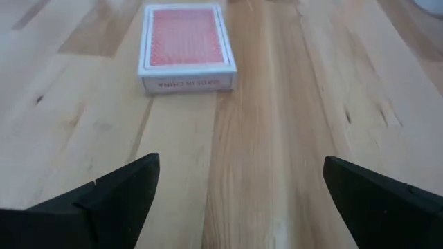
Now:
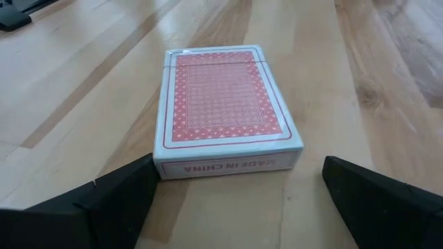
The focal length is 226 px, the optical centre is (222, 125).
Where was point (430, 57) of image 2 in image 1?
out of view
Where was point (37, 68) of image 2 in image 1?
out of view
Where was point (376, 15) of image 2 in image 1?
out of view
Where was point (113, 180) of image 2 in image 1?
on the gripper
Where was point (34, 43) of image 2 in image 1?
out of view
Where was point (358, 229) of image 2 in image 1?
on the gripper
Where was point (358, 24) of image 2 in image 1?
out of view
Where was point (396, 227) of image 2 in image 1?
on the gripper
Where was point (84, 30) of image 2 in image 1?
out of view
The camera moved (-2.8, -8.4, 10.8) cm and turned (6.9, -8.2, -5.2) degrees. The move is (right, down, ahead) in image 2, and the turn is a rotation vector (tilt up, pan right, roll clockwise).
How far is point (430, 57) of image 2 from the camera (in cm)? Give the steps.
In image 1: out of view, so can't triangulate
Depth by eye: about 17.9 cm
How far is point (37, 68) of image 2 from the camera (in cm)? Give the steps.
In image 1: out of view, so can't triangulate
Depth by eye: about 17.3 cm
